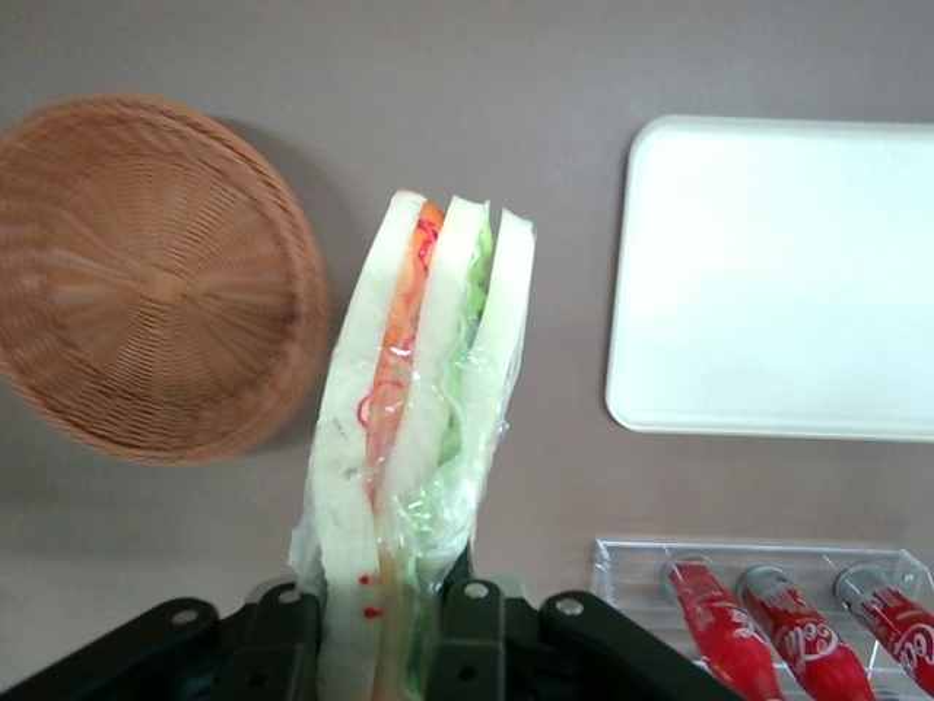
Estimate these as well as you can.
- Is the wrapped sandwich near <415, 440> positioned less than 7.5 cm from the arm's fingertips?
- yes
